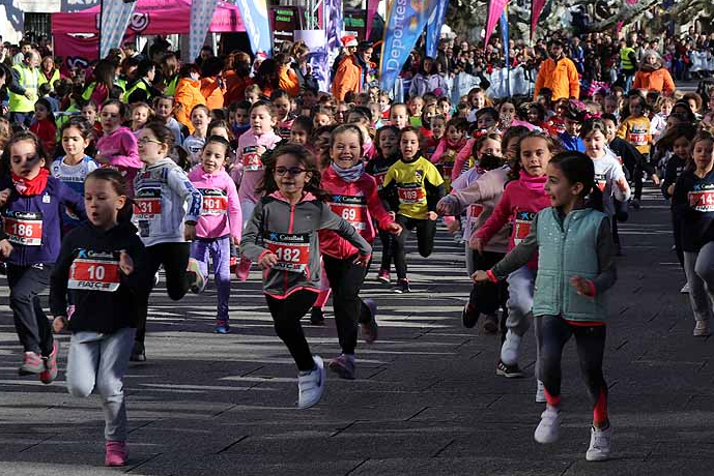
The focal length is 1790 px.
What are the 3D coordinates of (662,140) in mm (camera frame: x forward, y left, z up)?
(16370, -2810, 899)

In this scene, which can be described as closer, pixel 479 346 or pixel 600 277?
pixel 600 277

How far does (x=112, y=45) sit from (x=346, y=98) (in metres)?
5.83

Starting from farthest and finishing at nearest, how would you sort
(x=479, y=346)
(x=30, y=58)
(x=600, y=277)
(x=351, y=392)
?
1. (x=30, y=58)
2. (x=479, y=346)
3. (x=351, y=392)
4. (x=600, y=277)

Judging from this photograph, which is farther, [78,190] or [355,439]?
[78,190]

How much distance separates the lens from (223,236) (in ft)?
39.5

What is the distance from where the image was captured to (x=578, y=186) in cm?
823

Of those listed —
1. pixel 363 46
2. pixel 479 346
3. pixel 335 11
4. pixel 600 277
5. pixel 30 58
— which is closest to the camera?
pixel 600 277

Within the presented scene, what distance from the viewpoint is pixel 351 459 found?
7898mm

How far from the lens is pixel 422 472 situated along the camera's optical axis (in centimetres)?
760

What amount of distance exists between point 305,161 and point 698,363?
2727 mm

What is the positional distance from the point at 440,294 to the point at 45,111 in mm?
4034

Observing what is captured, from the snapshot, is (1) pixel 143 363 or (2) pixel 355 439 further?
(1) pixel 143 363

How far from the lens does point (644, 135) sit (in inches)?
871

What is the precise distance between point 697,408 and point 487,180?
8.79 feet

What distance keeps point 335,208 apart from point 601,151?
326cm

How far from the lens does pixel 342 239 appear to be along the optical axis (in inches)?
395

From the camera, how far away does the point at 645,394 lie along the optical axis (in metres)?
9.50

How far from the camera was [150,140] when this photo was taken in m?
11.2

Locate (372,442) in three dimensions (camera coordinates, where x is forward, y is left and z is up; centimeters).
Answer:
(830, -7, -94)

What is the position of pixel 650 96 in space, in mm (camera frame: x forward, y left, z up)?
(25469, -4197, 2022)

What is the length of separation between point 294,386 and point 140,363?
122cm

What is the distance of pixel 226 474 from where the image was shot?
7.66 meters
